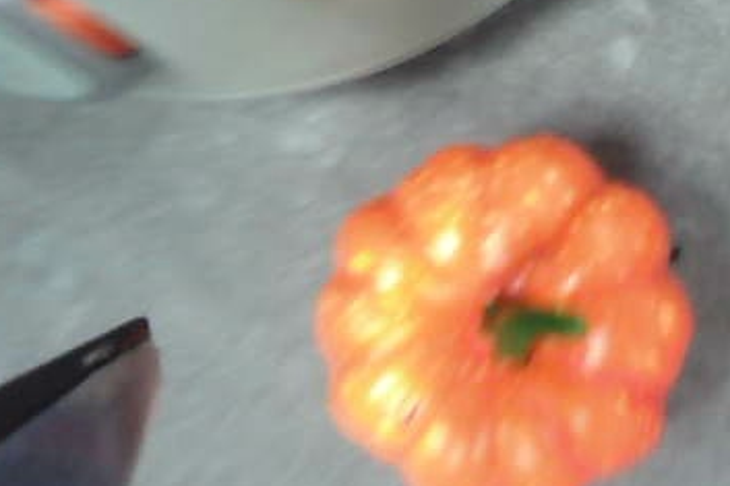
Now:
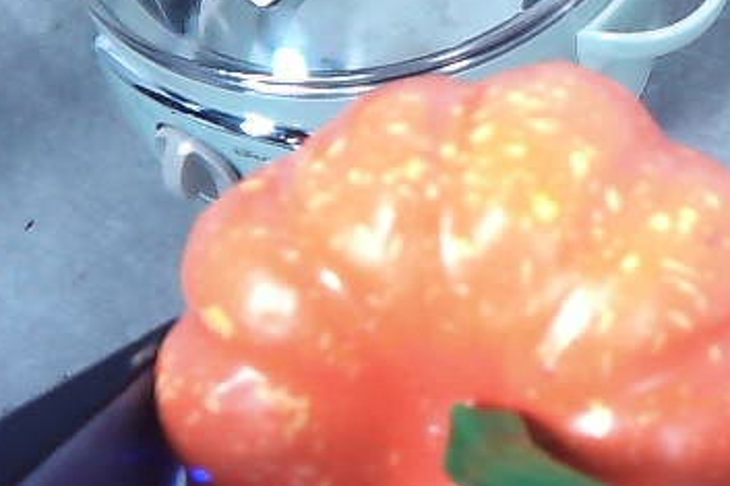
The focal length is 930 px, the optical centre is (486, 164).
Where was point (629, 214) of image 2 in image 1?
moved
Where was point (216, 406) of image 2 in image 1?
moved
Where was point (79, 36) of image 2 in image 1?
out of view
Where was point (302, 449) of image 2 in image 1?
moved
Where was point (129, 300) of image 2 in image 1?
out of view
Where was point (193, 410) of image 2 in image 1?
moved
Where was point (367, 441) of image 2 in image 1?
moved
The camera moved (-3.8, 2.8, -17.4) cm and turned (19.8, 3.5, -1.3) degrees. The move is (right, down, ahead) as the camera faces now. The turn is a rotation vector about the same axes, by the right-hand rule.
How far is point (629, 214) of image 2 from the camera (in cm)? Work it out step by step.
Same point in image 1: it moved, so can't triangulate
Depth ≈ 9.5 cm
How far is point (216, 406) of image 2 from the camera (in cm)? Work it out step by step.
Same point in image 1: it moved, so can't triangulate
Depth ≈ 8.9 cm
